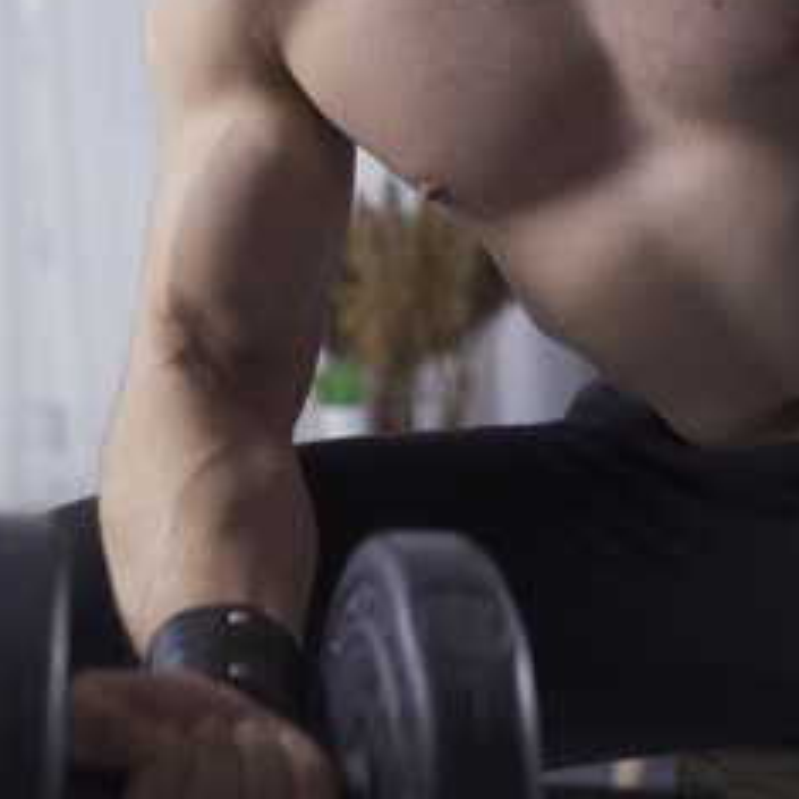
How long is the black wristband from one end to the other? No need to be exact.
7 centimetres
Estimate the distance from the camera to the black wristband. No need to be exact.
99 centimetres
